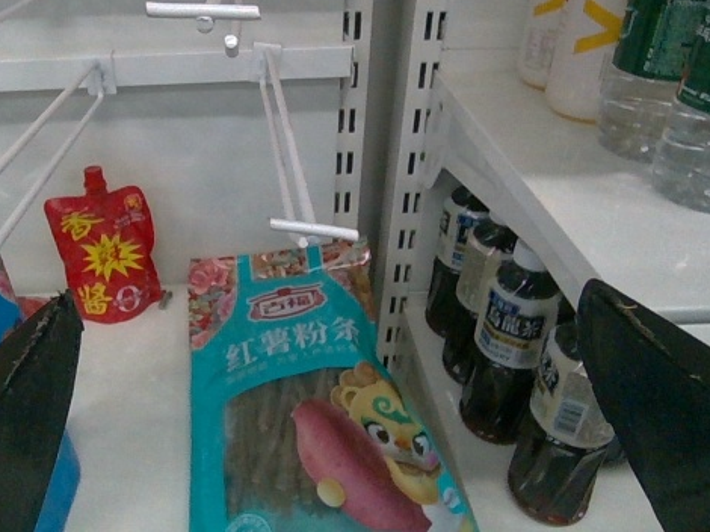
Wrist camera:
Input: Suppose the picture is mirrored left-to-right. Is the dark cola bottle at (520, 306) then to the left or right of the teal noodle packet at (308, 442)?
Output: left
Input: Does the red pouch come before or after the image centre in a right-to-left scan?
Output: after
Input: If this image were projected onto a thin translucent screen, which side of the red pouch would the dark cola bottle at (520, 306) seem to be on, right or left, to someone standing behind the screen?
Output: left
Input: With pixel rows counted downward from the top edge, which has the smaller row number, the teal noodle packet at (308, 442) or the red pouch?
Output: the red pouch
